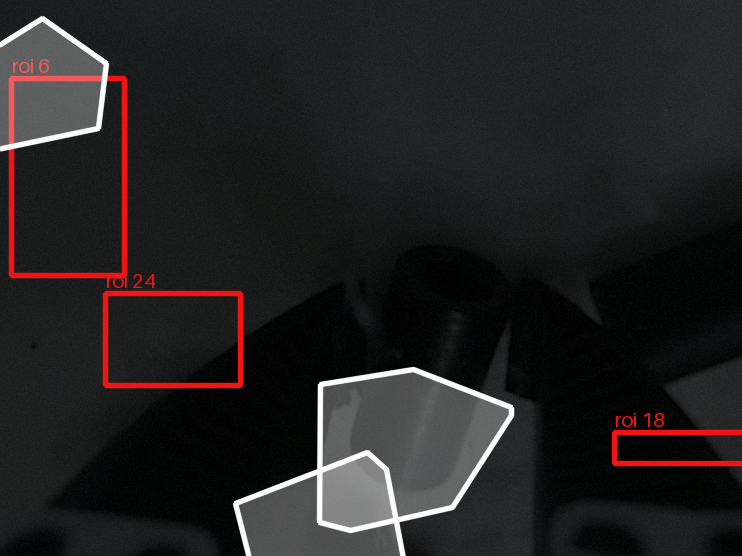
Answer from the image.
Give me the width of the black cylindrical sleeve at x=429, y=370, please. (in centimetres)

roughly 1.8 cm

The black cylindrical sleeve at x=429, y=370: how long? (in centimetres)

roughly 3.9 cm

